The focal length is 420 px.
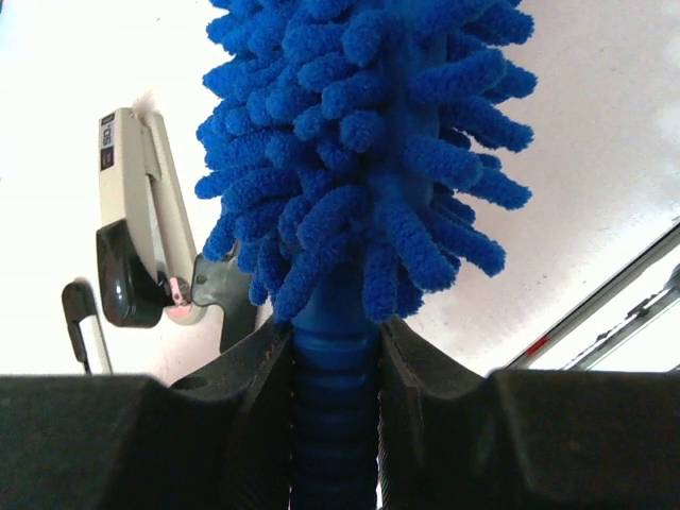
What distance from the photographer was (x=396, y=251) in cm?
9.5

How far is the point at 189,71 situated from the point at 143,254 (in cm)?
13.3

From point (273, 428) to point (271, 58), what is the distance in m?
0.087

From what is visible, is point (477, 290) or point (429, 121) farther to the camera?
point (477, 290)

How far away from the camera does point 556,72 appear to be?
0.202 meters

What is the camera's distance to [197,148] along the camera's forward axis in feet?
0.955

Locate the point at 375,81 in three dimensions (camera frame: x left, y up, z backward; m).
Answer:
(-0.008, 0.037, -0.089)

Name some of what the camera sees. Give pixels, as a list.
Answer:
- strands (361,138)

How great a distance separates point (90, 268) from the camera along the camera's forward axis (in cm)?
33.8

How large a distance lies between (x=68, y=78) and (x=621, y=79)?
38.8 cm

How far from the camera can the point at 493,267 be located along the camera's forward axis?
0.098m

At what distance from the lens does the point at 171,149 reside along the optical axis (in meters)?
0.300

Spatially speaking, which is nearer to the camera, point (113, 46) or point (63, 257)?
point (113, 46)

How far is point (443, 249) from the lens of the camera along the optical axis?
3.96 inches

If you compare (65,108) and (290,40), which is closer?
(290,40)

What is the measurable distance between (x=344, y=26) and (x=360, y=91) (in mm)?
16

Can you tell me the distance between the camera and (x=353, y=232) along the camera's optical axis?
0.318 ft

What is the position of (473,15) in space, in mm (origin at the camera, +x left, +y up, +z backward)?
(-29, 53, -92)
